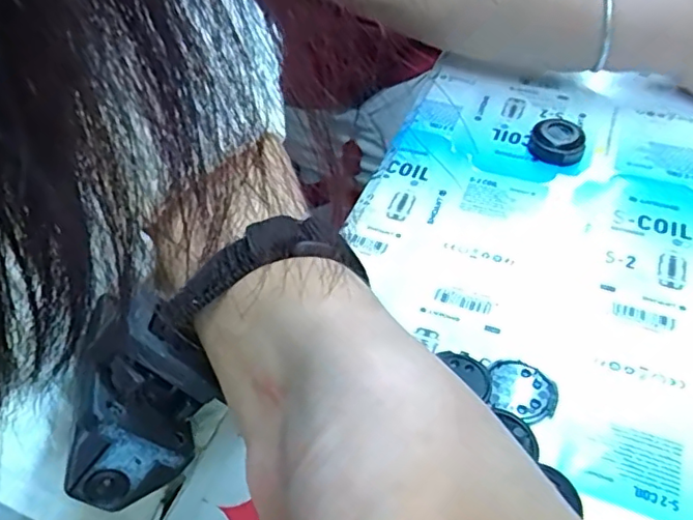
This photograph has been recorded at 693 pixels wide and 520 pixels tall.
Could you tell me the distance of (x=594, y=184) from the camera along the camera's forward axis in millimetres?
345

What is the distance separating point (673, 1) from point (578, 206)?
17.5 cm

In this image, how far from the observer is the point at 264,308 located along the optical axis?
150 millimetres

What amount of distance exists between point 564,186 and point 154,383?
256mm

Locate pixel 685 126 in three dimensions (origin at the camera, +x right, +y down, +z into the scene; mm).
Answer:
(202, -80, 376)

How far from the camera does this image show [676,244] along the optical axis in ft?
1.027

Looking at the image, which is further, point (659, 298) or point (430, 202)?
point (430, 202)

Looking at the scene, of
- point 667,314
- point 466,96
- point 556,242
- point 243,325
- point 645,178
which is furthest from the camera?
point 466,96

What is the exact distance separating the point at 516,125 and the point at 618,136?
0.059 meters

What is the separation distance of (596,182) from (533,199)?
0.041 metres

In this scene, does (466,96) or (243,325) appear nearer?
(243,325)

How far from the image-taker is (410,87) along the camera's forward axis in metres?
0.625

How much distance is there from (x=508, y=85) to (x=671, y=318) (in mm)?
197

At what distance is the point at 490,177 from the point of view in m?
0.350

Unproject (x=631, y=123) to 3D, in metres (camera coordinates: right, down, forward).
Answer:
(0.173, -0.083, 0.381)

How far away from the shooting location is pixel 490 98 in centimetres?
40.4

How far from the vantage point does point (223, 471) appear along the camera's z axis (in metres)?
0.240

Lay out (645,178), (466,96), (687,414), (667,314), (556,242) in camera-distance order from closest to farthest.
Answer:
(687,414) → (667,314) → (556,242) → (645,178) → (466,96)

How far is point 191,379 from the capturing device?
17.2 cm

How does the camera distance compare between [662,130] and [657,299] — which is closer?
[657,299]

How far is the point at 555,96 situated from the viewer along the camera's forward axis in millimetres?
403

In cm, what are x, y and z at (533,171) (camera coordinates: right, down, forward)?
(10.6, -5.0, 35.3)

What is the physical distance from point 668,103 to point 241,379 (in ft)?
1.164
